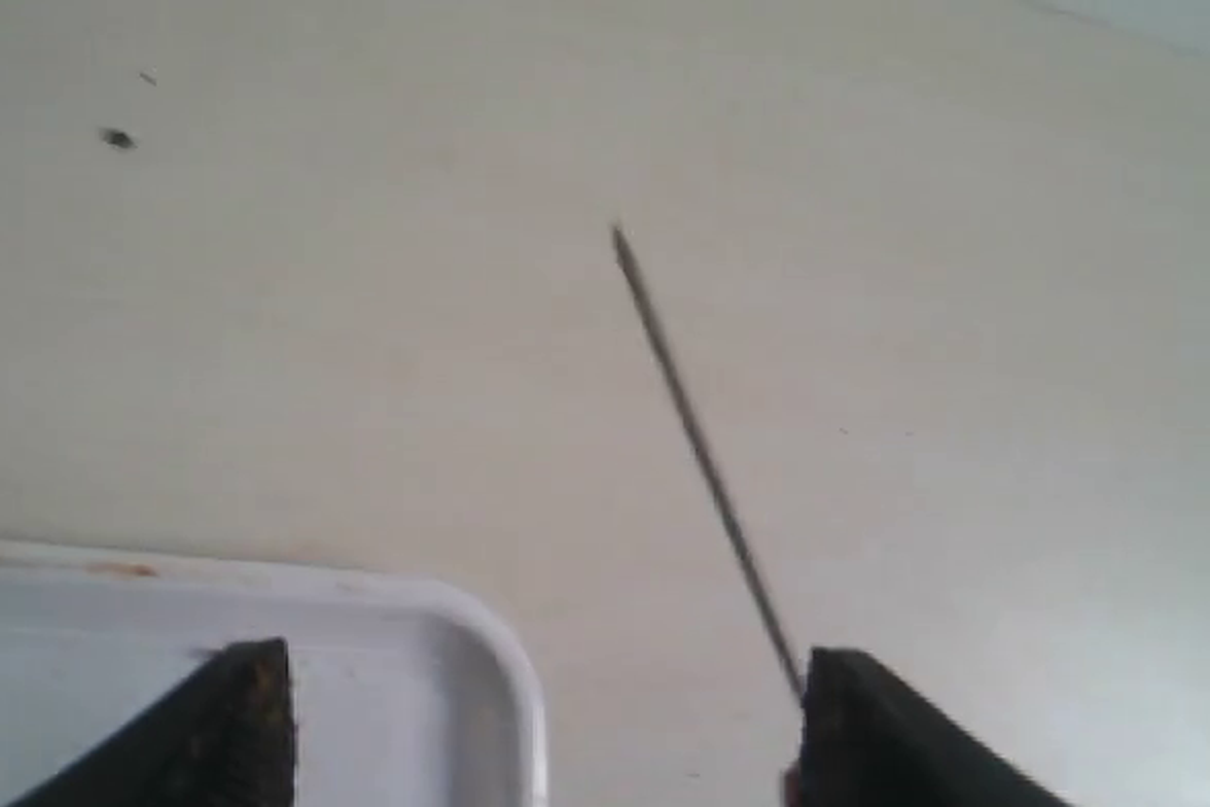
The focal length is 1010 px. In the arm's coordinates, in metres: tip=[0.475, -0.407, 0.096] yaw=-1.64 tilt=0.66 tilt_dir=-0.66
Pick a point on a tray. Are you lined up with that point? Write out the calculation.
Tray: pixel (27, 647)
Where the gripper would land if lowered vertically: (346, 673)
Offset right in the picture ≈ -0.063 m
Offset up in the picture ≈ 0.007 m
Picture right, in the arm's axes = (cos(yaw), sin(yaw)) = (cos(-1.64), sin(-1.64)) = (-0.069, -0.998)
Picture up, in the arm's axes = (-sin(yaw), cos(yaw)) = (0.998, -0.069)
Move = offset right × picture right + offset up × picture up = -0.063 × (-0.069, -0.998) + 0.007 × (0.998, -0.069) = (0.011, 0.062) m
Goal = tip + move = (0.475, -0.407) + (0.011, 0.062) = (0.486, -0.345) m
Length of the move = √(0.011² + 0.062²) = 0.063 m
Lined up (within 0.02 m)? 0.063 ≥ 0.02, so no
